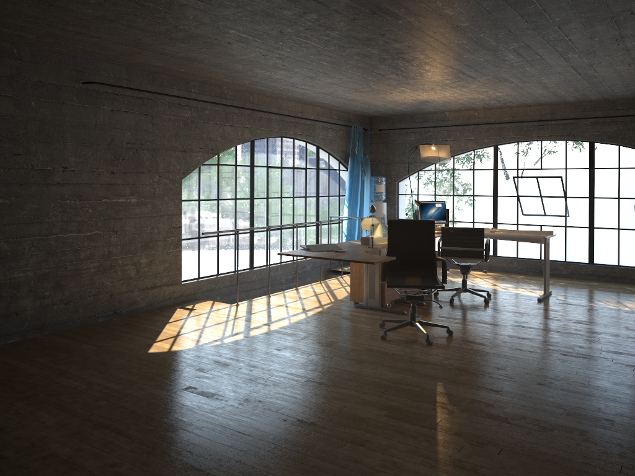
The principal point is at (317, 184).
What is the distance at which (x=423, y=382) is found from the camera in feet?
12.2

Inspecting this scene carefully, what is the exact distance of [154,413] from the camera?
319 centimetres

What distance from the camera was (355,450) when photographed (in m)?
2.77

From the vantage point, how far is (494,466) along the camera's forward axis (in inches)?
103

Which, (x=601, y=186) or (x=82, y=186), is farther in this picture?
(x=601, y=186)

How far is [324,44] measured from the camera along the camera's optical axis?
4589mm

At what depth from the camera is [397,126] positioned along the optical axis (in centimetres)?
942

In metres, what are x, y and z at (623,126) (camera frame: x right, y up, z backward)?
(4.20, 0.80, -7.50)

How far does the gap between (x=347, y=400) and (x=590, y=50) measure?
3.59 metres

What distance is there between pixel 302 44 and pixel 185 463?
325cm

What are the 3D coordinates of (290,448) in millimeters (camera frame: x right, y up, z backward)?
(-137, -1340, -2781)

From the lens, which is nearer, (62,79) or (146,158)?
(62,79)

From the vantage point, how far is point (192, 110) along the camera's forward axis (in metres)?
6.27

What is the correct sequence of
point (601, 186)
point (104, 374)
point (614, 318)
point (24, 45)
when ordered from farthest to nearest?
point (601, 186) → point (614, 318) → point (24, 45) → point (104, 374)

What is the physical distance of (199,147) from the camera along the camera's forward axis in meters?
6.36

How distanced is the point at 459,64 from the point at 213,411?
383 cm

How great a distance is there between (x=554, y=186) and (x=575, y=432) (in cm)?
1819

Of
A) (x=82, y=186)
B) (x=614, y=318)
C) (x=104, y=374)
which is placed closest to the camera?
(x=104, y=374)

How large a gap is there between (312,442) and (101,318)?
3225 millimetres

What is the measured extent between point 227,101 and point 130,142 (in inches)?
60.4

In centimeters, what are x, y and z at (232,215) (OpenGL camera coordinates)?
(-594, -214, -3842)

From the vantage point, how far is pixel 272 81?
6278 mm

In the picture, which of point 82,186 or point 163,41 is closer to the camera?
point 163,41
